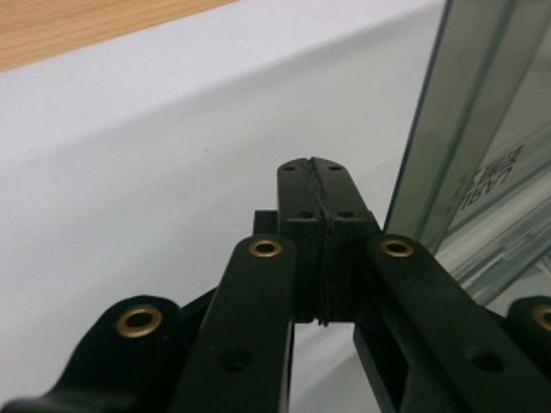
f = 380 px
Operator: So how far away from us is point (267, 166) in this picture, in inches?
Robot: 6.5 in.
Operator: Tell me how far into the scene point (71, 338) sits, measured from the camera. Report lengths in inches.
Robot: 5.0 in.
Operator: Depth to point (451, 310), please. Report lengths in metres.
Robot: 0.059 m.
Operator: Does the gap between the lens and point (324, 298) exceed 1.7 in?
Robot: Yep.
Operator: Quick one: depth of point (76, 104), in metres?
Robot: 0.168 m.
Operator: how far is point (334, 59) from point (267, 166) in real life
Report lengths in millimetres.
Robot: 78 mm.
